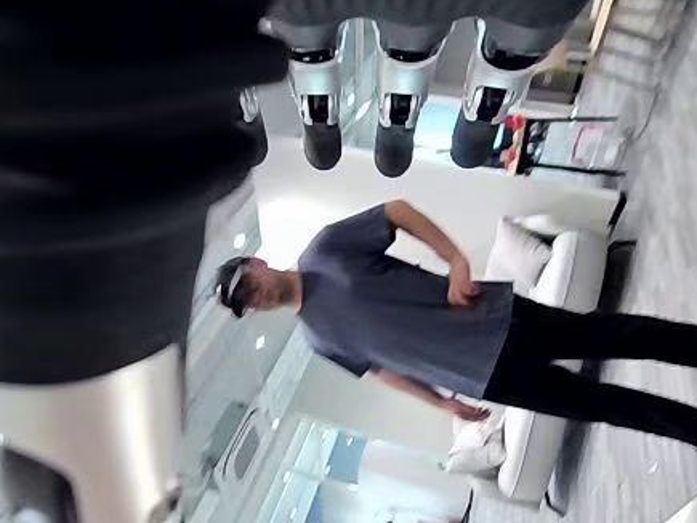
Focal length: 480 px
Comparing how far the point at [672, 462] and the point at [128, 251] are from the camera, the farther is the point at [672, 462].
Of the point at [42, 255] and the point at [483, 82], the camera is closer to the point at [42, 255].
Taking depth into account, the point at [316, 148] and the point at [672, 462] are 175 cm apart.
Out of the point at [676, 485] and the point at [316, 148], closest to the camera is the point at [316, 148].
